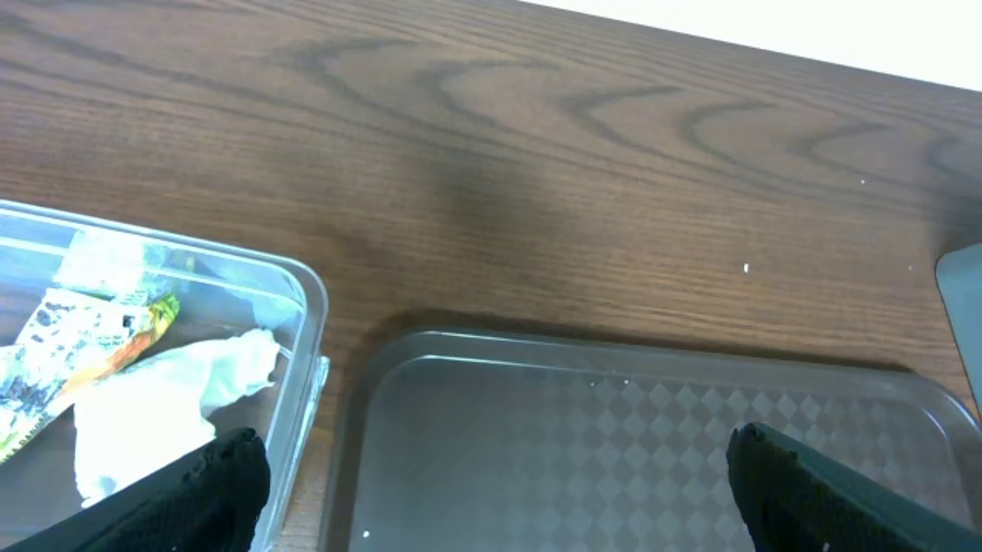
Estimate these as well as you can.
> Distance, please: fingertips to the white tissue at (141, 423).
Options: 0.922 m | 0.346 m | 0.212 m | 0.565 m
0.212 m
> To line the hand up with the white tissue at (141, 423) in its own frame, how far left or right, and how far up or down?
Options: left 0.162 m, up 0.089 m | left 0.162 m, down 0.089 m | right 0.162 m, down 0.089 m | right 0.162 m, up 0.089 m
left 0.162 m, down 0.089 m
